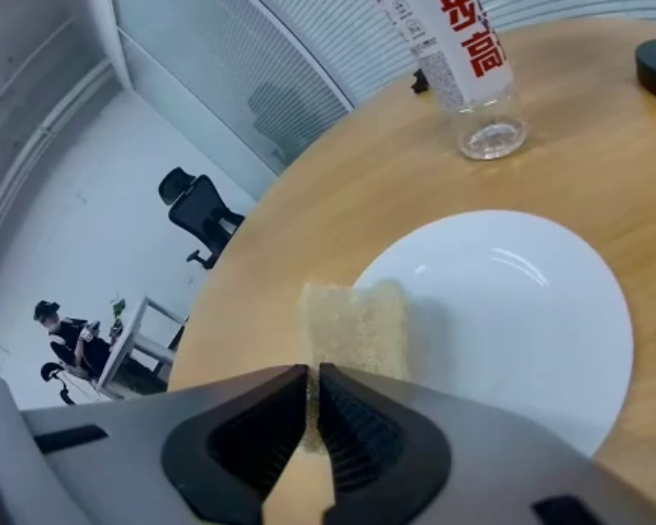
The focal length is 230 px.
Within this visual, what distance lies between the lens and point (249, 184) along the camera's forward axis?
2.479m

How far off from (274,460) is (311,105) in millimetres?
1241

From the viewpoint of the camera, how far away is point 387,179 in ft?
0.836

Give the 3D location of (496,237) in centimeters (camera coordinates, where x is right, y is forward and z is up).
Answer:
(10.2, 12.2, 1.4)

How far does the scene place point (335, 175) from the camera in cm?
37.5

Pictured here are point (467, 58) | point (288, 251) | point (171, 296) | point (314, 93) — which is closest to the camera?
point (467, 58)

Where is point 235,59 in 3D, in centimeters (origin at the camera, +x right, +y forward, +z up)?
(-47.7, 90.1, 106.1)

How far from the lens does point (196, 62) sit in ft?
3.375

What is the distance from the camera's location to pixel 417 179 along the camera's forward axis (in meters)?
0.217

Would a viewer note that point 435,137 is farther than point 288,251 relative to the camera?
No

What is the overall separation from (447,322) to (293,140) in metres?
1.467

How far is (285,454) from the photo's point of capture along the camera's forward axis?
0.085 m

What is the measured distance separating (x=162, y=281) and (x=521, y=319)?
338.4cm

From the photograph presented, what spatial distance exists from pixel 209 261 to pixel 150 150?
1760 millimetres

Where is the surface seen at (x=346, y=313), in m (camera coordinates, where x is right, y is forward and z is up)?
(0.011, 0.133, -0.030)

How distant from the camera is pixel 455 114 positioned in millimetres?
150

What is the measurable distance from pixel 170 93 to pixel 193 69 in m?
0.721

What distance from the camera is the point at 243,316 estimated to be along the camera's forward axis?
0.959 feet

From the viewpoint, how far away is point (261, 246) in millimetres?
410

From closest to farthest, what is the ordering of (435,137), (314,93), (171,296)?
(435,137) < (314,93) < (171,296)

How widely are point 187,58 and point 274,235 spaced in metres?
1.630

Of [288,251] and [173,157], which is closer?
[288,251]
